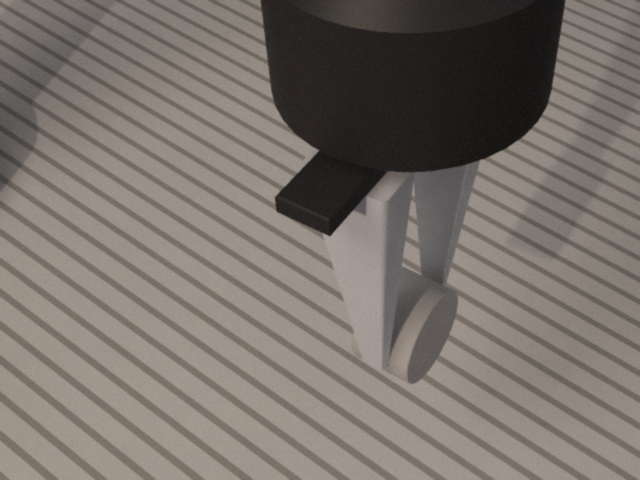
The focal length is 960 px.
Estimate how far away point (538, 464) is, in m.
0.398
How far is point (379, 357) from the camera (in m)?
0.300
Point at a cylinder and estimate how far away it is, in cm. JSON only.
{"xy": [418, 326], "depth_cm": 30.1}
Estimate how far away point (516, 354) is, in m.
0.434
